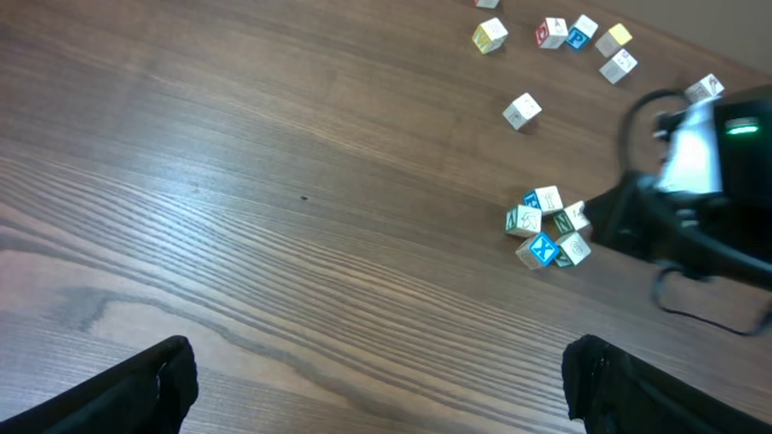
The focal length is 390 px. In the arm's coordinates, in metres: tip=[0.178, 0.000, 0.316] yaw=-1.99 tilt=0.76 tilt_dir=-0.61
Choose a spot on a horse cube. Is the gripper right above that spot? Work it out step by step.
Horse cube: pixel (537, 252)
Going straight down, the gripper lands at: (329, 339)
Error right in the image ≈ 0.229 m
Error up in the image ≈ 0.095 m
Image right, in the arm's axes = (cos(yaw), sin(yaw)) = (cos(-1.99), sin(-1.99)) = (-0.407, -0.913)
Image up, in the arm's axes = (-sin(yaw), cos(yaw)) = (0.913, -0.407)
Move = error right × image right + error up × image up = 0.229 × (-0.407, -0.913) + 0.095 × (0.913, -0.407) = (-0.006, -0.248) m
New position = tip + move = (0.178, 0.000) + (-0.006, -0.248) = (0.172, -0.248) m
Distance to move = √((-0.006)² + (-0.248)²) = 0.248 m
Lined up (within 0.02 m)? 0.248 ≥ 0.02, so no
